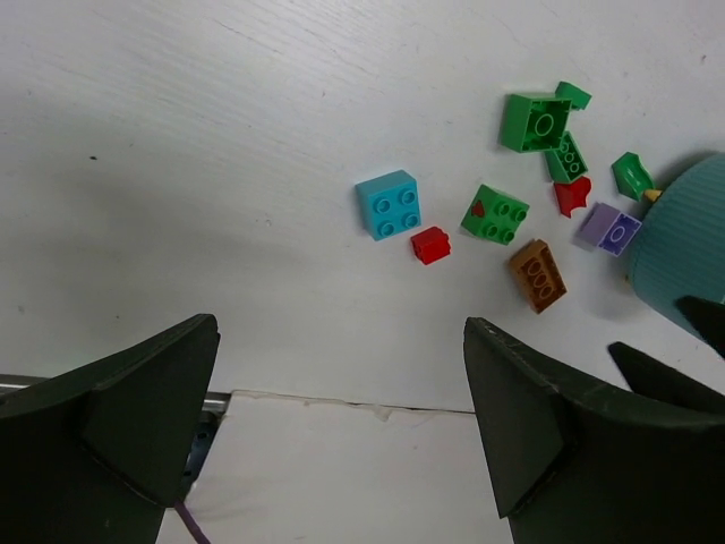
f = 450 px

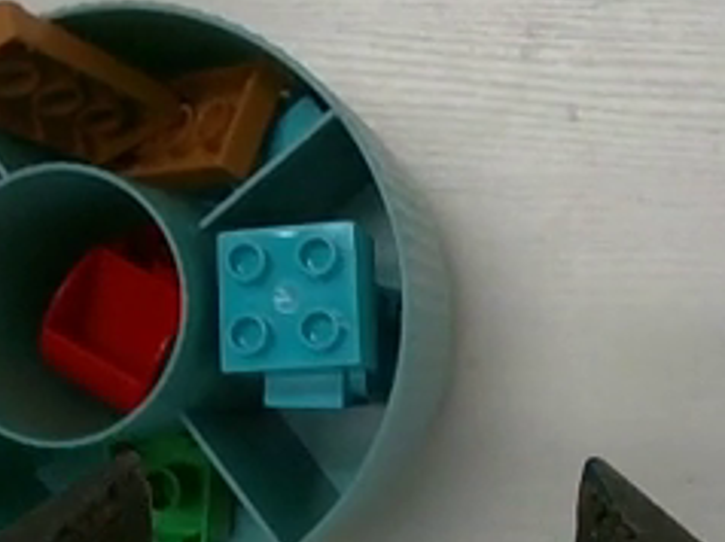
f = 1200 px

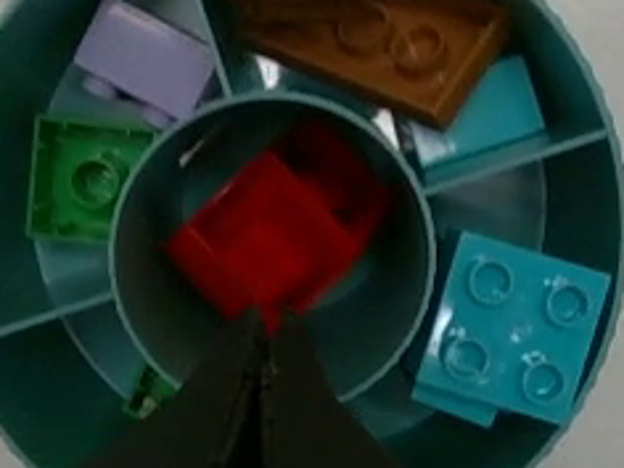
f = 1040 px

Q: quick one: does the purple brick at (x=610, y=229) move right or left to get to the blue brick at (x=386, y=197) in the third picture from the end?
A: Left.
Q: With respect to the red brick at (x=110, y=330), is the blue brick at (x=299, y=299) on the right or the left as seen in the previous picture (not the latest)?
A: Right.
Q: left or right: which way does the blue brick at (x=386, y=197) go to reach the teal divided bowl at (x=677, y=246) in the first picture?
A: Right.
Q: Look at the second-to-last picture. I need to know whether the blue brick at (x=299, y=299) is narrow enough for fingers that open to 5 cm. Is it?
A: Yes.
